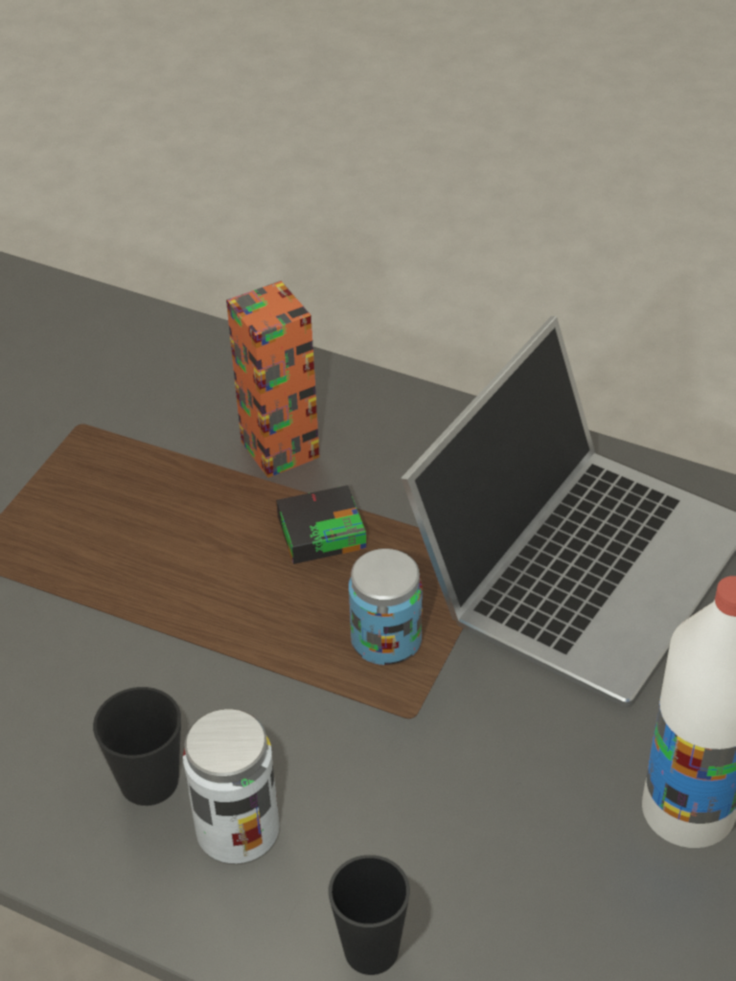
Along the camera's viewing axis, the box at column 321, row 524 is 1.72 metres out.
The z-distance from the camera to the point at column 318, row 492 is 1.76 metres.
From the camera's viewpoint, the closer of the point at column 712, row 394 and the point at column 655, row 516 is the point at column 655, row 516.
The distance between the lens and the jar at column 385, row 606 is 1.55 metres.
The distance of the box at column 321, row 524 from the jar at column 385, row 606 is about 0.20 metres.
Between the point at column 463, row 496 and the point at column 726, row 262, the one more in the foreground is the point at column 463, row 496.
